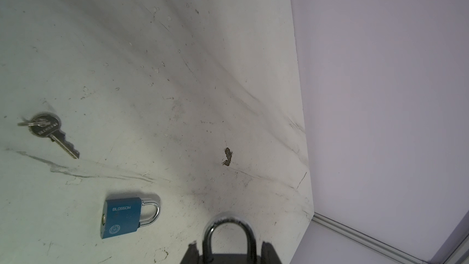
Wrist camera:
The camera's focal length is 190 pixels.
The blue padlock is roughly 3.8 centimeters across.
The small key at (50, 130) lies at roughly 15.6 centimeters from the camera.
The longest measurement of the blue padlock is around 6.6 centimeters.
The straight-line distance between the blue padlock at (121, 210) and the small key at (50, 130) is 9.4 centimeters.
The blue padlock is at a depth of 19.8 centimeters.
